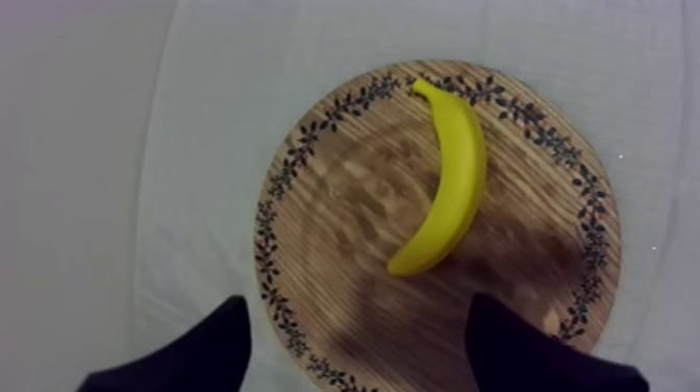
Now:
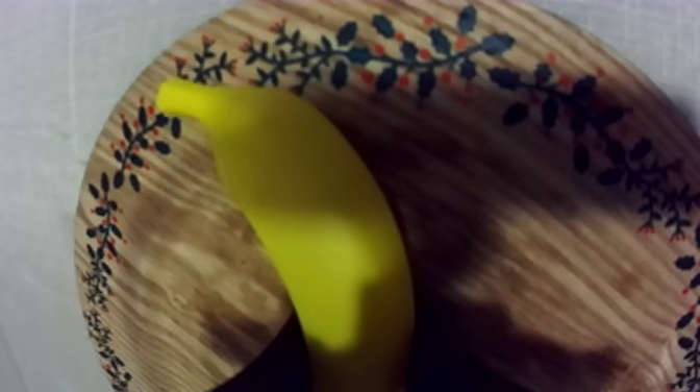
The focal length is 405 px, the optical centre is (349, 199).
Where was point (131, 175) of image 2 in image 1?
[333, 123]
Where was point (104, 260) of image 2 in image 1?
[295, 167]
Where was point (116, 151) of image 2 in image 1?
[326, 111]
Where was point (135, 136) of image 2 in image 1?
[342, 105]
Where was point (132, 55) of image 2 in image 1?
[345, 68]
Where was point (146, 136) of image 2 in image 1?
[348, 106]
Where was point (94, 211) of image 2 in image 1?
[299, 140]
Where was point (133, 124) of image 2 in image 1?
[342, 100]
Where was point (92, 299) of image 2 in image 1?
[267, 195]
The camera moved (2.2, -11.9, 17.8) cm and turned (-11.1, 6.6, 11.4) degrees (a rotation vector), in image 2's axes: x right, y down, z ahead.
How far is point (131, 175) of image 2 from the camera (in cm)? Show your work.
Match in image 1: (333, 123)
Lens distortion: too large to triangulate
Estimated depth ≈ 16.2 cm
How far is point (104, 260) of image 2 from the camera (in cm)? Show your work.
Match in image 1: (295, 167)
Lens distortion: too large to triangulate
Estimated depth ≈ 18.6 cm
